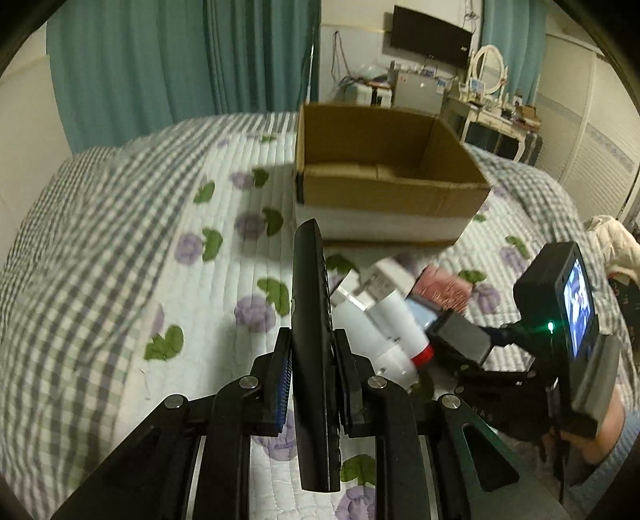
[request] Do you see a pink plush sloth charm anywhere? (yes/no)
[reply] no
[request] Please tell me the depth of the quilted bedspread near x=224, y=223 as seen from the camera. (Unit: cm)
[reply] approx. 30.1 cm
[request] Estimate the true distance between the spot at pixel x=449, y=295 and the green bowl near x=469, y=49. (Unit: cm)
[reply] green bowl not visible
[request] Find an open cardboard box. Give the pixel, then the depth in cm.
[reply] x=383, y=171, 38.7 cm
